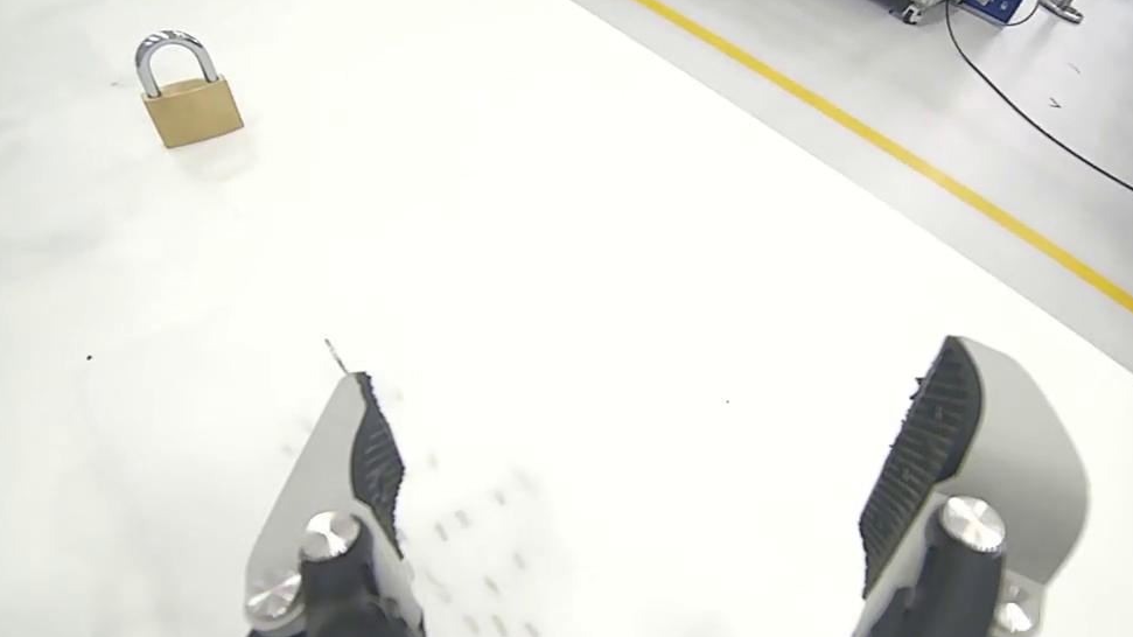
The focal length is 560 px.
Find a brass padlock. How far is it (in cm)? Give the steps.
Location: (191, 111)
Edges: (143, 102), (217, 73)
Span in pixels = √((217 - 143)² + (102 - 73)²) = 79 px
Physical span ≈ 4.3 cm
Distance from the camera = focal length × physical span / span in pixels = 560 × 4.3 / 79 = 30.5 cm
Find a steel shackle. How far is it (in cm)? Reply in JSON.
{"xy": [155, 42], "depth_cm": 28.1}
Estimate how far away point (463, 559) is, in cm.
22.2
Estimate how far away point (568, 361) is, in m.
0.287
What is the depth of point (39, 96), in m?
0.321
